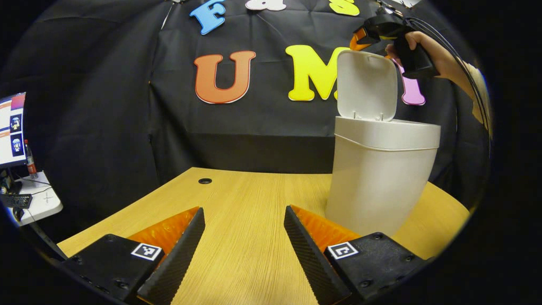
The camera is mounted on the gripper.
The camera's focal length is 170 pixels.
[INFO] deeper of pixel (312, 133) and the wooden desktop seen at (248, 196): Pixel (312, 133)
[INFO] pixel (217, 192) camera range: 20.4 in
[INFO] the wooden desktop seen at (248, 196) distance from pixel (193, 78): 24.7 in
